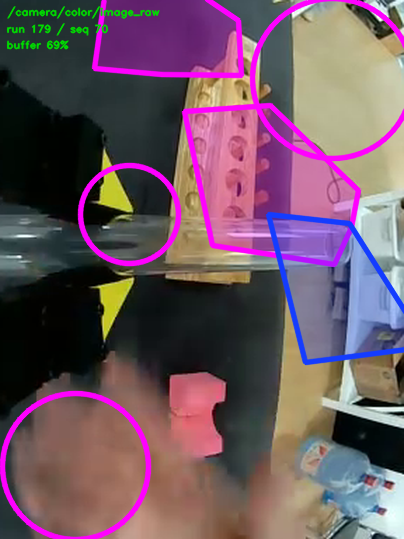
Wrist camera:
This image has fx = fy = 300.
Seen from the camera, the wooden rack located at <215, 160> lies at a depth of 21.5 cm.
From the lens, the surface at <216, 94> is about 29.5 cm away.
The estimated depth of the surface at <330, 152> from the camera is 162.7 cm.
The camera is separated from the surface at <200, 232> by 11.0 cm.
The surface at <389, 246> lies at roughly 125.6 cm from the camera.
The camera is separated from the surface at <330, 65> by 172.3 cm.
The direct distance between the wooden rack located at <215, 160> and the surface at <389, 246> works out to 138.5 cm.
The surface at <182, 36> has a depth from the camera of 28.4 cm.
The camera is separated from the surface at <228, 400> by 31.1 cm.
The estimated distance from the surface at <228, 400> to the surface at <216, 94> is 34.6 cm.
